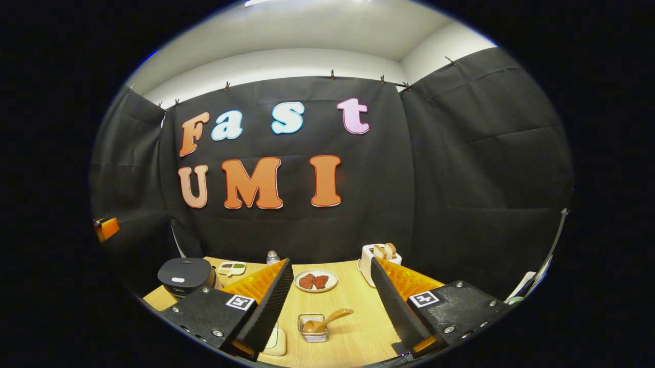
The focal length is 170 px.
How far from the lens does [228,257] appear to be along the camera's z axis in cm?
83.3

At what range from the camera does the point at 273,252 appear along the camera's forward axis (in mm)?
633

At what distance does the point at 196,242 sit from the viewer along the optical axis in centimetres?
83.6

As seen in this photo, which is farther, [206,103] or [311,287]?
[206,103]

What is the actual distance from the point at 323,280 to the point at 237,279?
17.27 inches

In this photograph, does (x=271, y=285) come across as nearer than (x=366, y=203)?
Yes

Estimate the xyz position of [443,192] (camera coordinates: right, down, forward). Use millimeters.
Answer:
(607, 31, 713)

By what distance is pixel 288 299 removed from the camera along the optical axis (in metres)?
0.491

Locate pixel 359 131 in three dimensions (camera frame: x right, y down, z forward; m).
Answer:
(0.181, -0.374, 0.894)

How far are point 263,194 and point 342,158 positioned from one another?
488 mm

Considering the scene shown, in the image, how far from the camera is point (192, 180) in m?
0.789

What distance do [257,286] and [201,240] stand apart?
119.1cm

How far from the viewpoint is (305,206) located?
87.3 centimetres

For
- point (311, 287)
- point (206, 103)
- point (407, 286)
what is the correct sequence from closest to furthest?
point (407, 286) → point (311, 287) → point (206, 103)

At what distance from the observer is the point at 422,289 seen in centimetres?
7.5

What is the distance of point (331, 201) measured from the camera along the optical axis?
0.886m

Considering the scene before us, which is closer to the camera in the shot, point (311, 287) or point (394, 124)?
point (311, 287)

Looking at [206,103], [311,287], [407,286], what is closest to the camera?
[407,286]

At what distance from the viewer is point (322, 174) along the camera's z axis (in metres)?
0.875

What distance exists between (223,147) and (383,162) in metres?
0.961

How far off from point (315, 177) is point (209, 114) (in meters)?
0.906

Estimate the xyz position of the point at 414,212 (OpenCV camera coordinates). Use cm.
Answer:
(53.7, 17.9, 92.0)

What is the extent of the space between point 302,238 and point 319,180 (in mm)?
381
